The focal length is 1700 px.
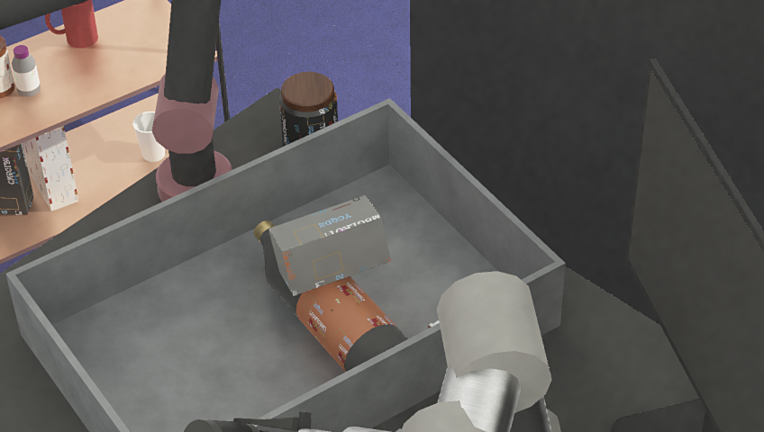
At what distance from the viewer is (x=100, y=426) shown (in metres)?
2.089

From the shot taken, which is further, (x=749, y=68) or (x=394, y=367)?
(x=749, y=68)

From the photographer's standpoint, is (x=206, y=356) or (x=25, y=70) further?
(x=25, y=70)

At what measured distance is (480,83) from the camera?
9.190ft

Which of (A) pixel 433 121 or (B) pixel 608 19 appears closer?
(B) pixel 608 19

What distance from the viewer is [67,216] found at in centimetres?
369.2

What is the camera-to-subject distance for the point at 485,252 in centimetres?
235.4

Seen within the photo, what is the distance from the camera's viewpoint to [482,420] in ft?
5.671

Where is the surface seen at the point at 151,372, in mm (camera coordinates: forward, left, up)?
(2226, 301, -204)

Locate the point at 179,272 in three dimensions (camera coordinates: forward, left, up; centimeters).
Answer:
(235.4, 27.9, -7.8)

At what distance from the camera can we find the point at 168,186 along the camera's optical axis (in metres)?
2.430

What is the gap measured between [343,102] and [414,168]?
61.01 inches

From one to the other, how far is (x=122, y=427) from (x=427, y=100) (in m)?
1.094

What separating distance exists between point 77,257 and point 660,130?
787 mm

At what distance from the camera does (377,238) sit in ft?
7.204

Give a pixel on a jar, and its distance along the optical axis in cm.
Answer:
(306, 105), 243.8 cm

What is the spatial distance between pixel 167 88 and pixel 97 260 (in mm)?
254

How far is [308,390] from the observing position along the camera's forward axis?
86.58 inches
